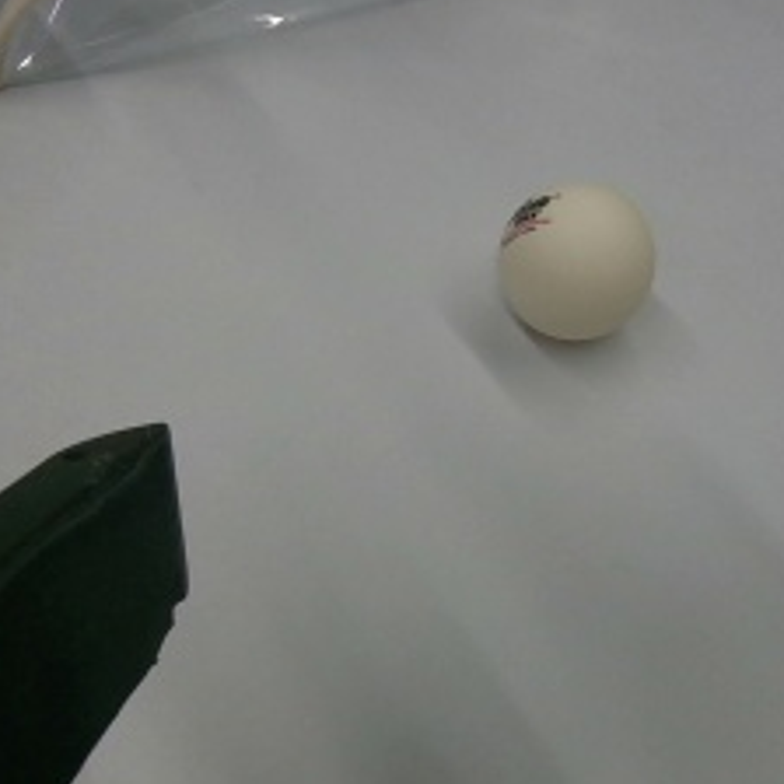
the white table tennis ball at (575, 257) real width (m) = 0.04
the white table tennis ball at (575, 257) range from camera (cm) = 18
